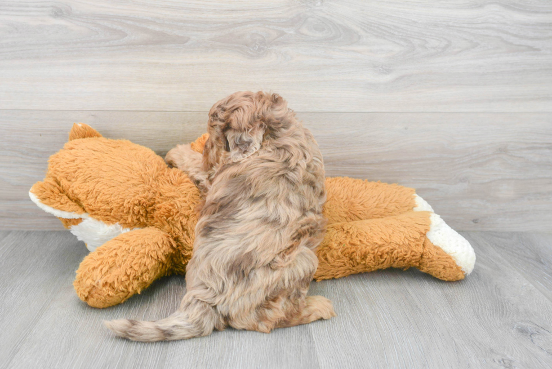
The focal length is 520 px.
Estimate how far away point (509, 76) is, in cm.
87.4
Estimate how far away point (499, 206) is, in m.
0.953
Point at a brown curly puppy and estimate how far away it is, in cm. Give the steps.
Location: (249, 225)
Edges: (221, 329), (276, 94)
Size in the image = sqrt((276 - 221)^2 + (329 - 94)^2) = 241 px
Real size ≈ 29.9 cm
Distance = focal length * real size / size in the image = 520 * 29.9 / 241 = 64.5 cm
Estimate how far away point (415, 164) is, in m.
0.912
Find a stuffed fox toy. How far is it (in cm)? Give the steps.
Location: (164, 221)
Edges: (32, 198), (471, 248)
Size in the image = sqrt((471 - 32)^2 + (248 - 198)^2) = 442 px
Real size ≈ 63.6 cm
Distance = focal length * real size / size in the image = 520 * 63.6 / 442 = 74.8 cm
